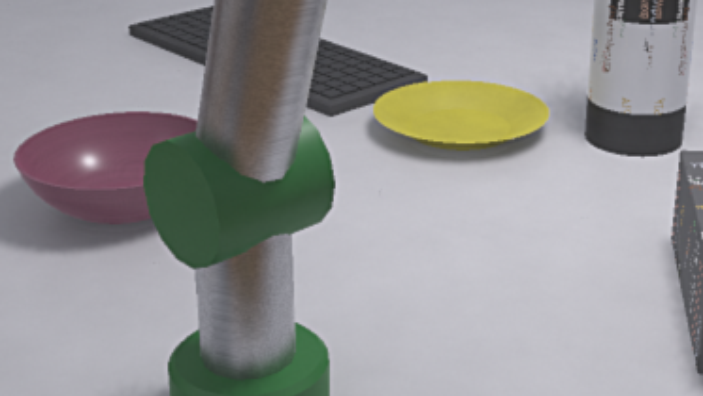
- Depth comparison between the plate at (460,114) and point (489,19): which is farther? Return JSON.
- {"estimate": "point (489,19)"}
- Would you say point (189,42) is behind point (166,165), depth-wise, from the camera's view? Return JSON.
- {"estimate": true}
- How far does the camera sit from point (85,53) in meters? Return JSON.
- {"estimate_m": 1.312}
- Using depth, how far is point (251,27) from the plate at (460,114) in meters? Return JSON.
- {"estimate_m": 0.585}
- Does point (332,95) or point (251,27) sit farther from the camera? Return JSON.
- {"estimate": "point (332,95)"}
